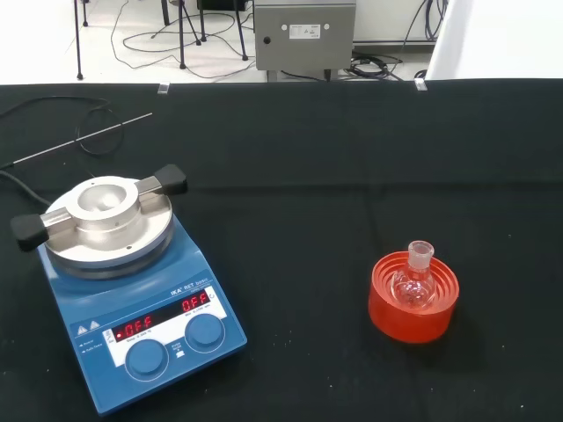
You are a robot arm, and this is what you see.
[request] What is the distance between the camera and the surface at (502, 92), in inches? Answer in a sentence.
[reply] Its depth is about 40.5 inches.
[request] Distance of the red stand from the lens, in inches? Answer in a sentence.
[reply] I'd estimate 22.8 inches.
[request] How far is the surface at (118, 240) from me, looking through this camera, in inches? Tell me briefly.
[reply] About 22.9 inches from the camera.
[request] Is a flask in the frame? True or false?
[reply] true
